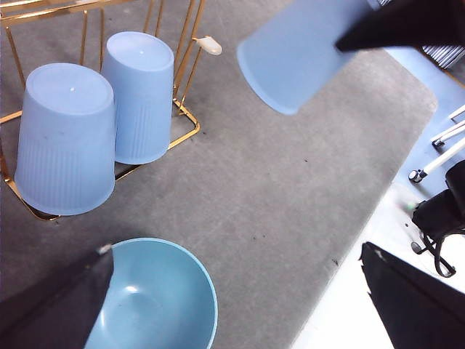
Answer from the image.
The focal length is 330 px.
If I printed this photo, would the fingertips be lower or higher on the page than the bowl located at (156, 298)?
The fingertips are higher in the photo.
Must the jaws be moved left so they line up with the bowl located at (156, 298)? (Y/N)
Y
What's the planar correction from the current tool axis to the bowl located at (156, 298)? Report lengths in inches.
The in-plane displacement from the gripper axis to the bowl located at (156, 298) amounts to 3.1 inches left and 5.9 inches down.
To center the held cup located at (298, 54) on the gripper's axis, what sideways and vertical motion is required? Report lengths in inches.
Move the gripper 1.1 inches right and 2.7 inches up.
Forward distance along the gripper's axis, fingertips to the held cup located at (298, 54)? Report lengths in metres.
About 0.059 metres, forward only.
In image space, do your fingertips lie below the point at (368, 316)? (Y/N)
N.
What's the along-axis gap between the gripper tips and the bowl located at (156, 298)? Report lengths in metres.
Approximately 0.149 metres.
